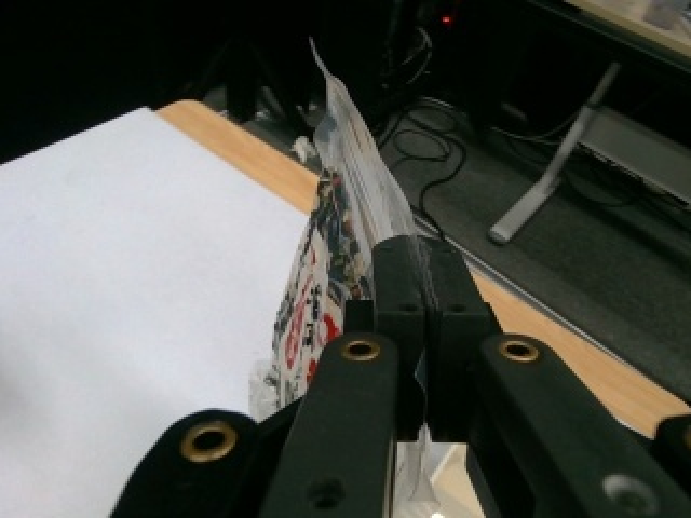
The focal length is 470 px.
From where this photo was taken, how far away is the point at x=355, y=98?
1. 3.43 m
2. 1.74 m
2
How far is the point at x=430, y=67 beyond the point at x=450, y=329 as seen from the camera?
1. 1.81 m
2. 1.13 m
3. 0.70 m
1
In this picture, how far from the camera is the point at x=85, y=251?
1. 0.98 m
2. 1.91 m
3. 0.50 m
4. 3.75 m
3
